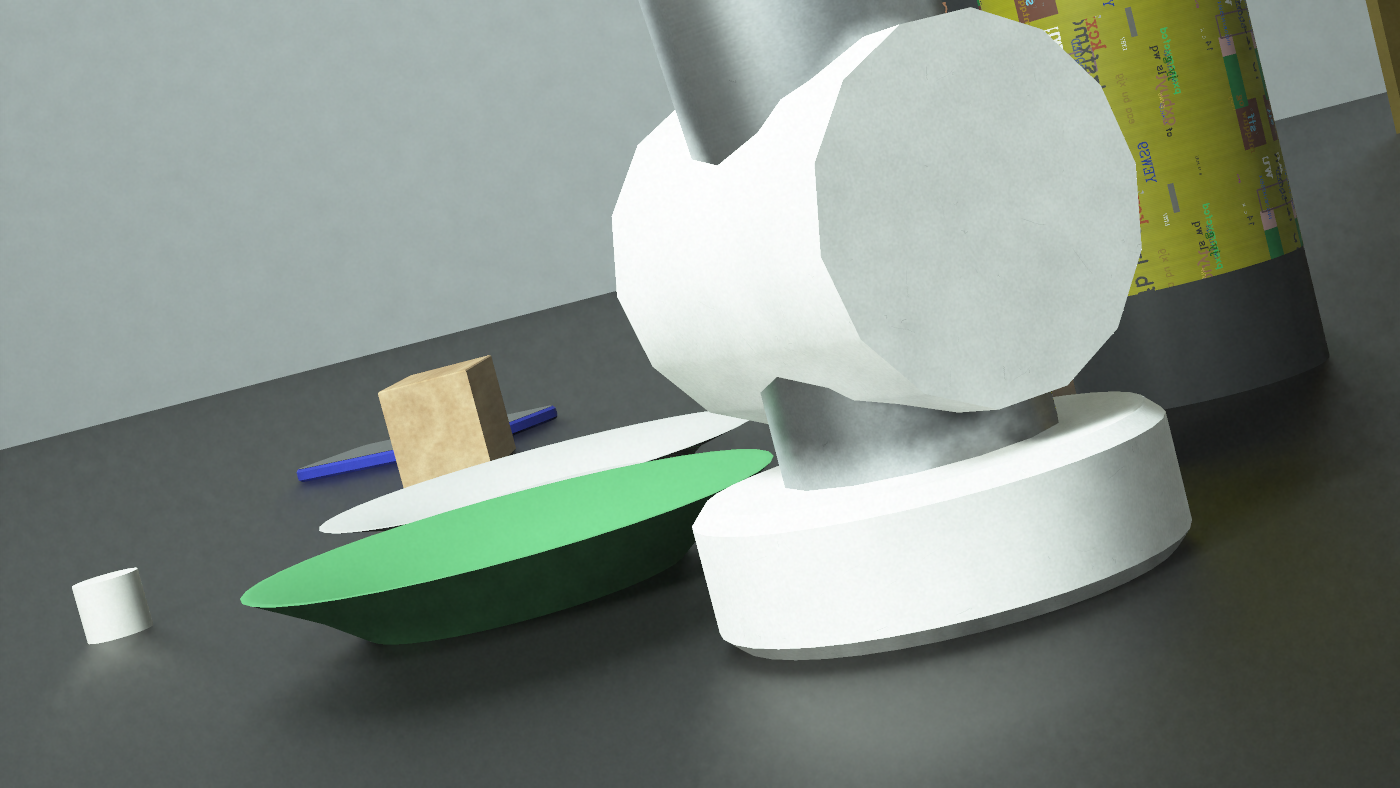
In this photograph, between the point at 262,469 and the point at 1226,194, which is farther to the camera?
the point at 262,469

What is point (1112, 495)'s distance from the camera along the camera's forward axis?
508mm

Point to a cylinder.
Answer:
[112,606]

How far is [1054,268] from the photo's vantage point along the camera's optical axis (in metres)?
0.515

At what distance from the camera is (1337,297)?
0.956m

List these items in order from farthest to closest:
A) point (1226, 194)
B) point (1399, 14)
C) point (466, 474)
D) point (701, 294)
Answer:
1. point (1399, 14)
2. point (466, 474)
3. point (1226, 194)
4. point (701, 294)

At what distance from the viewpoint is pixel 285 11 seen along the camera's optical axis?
3507 mm

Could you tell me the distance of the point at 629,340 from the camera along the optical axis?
6.673ft

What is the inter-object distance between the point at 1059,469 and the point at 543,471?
53.4 centimetres

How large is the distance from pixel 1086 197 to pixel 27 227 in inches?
128.42

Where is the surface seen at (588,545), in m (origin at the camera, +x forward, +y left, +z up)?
(0.648, 0.032, -0.043)

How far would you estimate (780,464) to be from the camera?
55.0cm

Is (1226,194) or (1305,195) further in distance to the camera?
(1305,195)

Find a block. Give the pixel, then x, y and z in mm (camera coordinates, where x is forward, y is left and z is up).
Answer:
(446,420), at (1150, 128, -13)

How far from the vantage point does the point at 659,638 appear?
592mm

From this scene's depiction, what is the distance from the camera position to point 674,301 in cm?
54.8

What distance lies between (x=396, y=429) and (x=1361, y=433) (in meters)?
0.625

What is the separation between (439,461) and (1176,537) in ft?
2.206

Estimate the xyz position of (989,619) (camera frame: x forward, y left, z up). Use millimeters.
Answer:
(499, -64, -50)
